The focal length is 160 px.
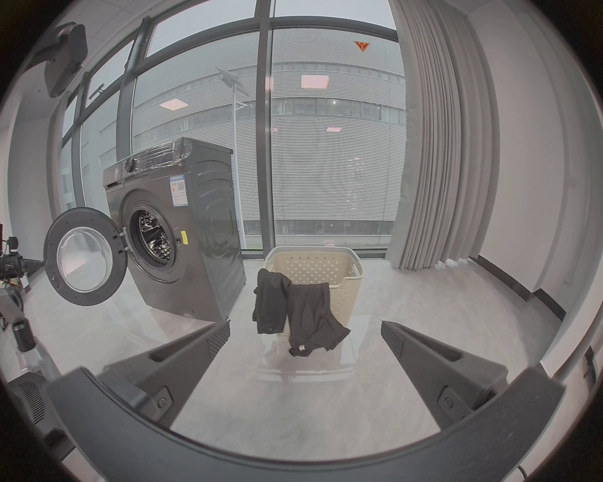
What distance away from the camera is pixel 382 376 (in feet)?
1.581

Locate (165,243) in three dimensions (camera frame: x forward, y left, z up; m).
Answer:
(0.845, 0.859, -0.018)

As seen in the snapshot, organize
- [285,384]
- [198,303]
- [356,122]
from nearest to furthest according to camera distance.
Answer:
1. [285,384]
2. [198,303]
3. [356,122]

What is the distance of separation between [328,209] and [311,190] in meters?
0.200

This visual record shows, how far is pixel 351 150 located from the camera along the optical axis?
1.089 meters

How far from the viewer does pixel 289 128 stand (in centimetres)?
103.5

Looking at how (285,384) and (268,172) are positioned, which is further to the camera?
(268,172)

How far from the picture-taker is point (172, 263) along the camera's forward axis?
0.596 meters

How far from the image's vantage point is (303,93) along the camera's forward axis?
0.923 m

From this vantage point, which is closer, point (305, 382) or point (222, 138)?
point (305, 382)

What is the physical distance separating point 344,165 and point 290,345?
1193 millimetres

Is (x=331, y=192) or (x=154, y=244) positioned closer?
(x=154, y=244)

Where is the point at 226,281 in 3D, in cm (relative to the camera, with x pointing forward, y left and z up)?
(77.2, 38.6, -21.0)

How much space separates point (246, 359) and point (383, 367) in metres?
0.570

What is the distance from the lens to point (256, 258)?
138.9 cm

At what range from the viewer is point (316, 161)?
112.8 cm

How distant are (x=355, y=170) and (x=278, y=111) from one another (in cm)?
72.0

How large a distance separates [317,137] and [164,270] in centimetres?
124.3

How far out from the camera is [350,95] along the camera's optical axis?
0.918 meters

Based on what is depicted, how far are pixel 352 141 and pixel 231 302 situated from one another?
52.46 inches

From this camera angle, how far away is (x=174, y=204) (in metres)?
0.493

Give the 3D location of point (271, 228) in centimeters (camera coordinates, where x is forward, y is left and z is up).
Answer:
(126.5, 24.0, 9.1)

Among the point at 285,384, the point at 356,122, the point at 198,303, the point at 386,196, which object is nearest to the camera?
the point at 285,384
